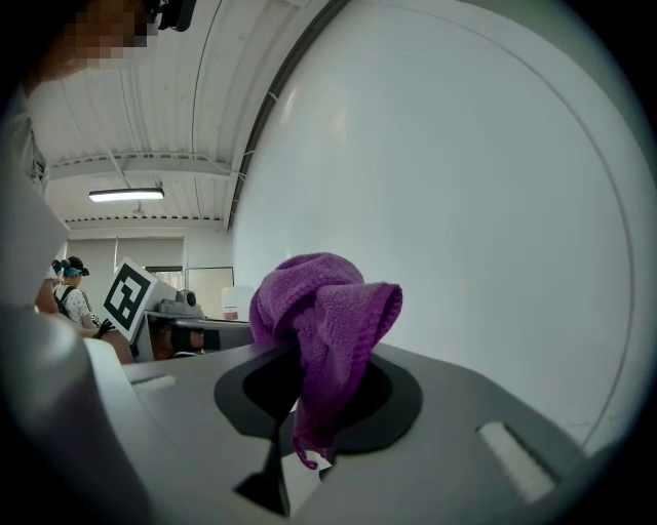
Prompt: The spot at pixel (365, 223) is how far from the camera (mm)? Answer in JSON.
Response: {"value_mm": 323}

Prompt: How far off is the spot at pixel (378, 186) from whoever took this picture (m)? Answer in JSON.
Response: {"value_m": 0.293}

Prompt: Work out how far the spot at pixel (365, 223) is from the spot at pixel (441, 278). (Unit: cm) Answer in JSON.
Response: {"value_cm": 18.4}

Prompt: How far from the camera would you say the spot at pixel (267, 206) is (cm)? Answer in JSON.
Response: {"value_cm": 92.7}

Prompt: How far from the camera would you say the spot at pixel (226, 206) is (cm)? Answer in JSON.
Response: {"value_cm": 246.1}

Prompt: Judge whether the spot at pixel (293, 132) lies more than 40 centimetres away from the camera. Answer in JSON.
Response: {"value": true}

